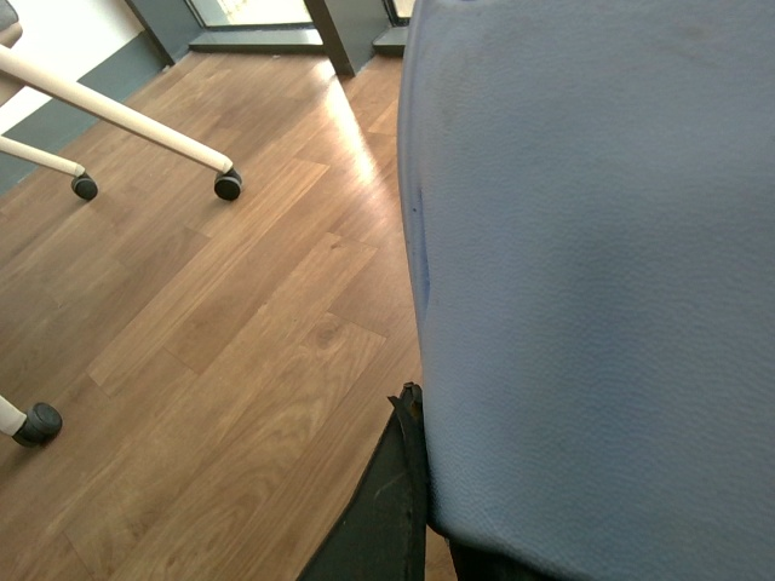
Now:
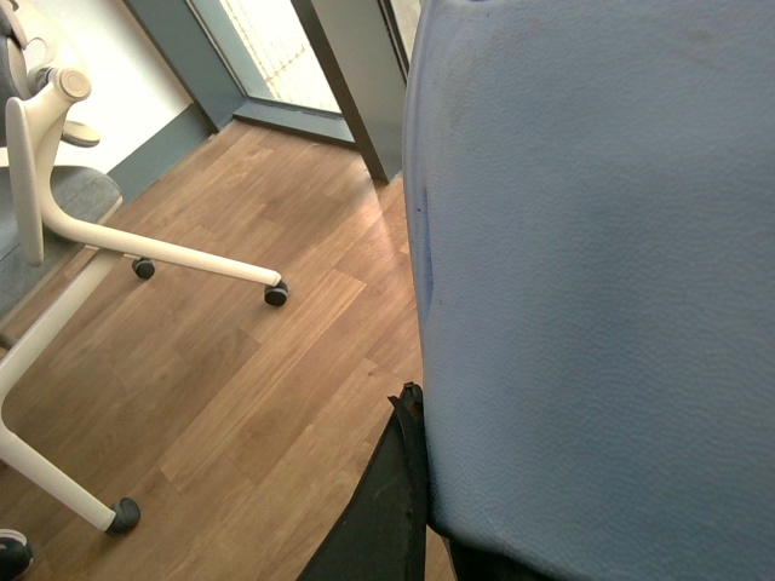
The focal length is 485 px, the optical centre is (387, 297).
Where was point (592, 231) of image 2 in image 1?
moved
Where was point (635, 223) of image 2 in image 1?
moved
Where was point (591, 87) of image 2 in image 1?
moved
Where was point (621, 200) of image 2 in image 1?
moved
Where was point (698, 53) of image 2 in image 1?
moved
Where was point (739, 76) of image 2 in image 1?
moved
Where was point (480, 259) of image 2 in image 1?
moved
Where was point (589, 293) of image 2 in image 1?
moved
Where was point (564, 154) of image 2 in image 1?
moved
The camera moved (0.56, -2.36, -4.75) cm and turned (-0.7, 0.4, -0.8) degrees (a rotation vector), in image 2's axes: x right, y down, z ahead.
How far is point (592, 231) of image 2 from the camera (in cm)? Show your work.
In image 1: it moved, so can't triangulate
Depth by eye ≈ 6.4 cm
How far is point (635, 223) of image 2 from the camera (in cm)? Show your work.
In image 1: it moved, so can't triangulate
Depth by eye ≈ 6.3 cm
